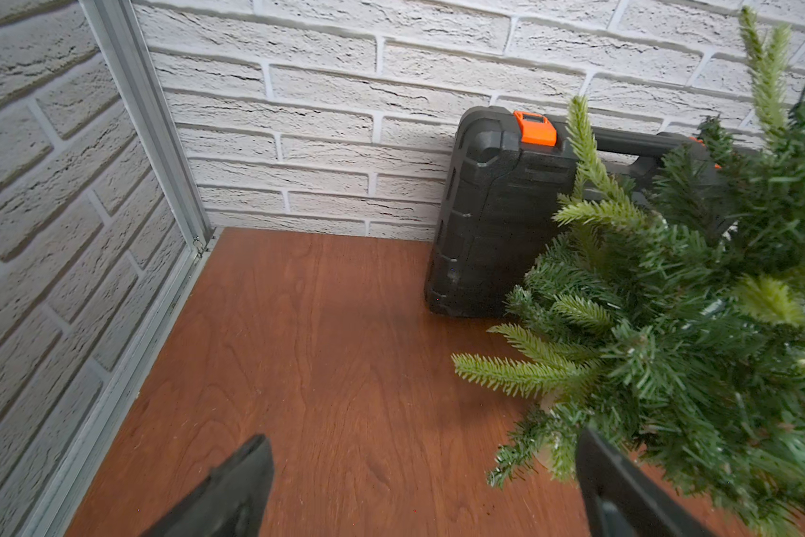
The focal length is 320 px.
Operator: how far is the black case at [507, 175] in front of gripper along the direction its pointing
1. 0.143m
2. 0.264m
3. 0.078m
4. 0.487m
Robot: 2. 0.264m
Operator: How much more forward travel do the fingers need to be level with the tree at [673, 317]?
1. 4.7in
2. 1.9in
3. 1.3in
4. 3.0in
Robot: 1. 4.7in
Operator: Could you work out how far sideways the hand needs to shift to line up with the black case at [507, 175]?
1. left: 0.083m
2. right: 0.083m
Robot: 2. right: 0.083m
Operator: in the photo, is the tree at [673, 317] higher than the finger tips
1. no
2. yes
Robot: 2. yes
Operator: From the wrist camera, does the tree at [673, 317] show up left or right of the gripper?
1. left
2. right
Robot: 2. right
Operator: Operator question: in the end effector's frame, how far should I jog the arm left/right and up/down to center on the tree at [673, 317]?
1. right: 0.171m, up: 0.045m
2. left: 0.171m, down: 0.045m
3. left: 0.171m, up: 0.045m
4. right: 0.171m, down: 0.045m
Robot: 4. right: 0.171m, down: 0.045m
